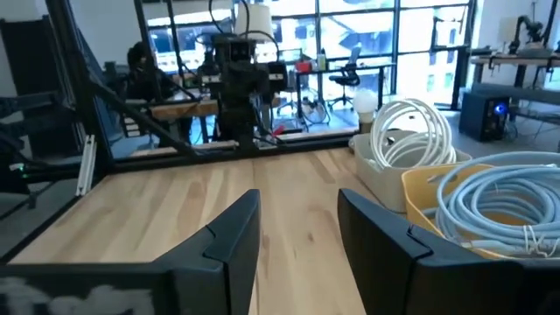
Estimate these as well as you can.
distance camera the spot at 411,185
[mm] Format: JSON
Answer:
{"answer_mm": 407}
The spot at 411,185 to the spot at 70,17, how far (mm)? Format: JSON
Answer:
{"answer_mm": 759}
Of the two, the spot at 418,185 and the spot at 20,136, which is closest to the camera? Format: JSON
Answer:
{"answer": "spot at 418,185"}
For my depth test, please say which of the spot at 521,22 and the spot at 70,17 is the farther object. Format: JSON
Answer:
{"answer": "spot at 521,22"}
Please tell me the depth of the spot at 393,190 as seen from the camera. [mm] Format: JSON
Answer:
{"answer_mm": 441}
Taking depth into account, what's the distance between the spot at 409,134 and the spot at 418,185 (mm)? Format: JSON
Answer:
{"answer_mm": 215}
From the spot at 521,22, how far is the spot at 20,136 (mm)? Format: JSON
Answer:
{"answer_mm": 4116}
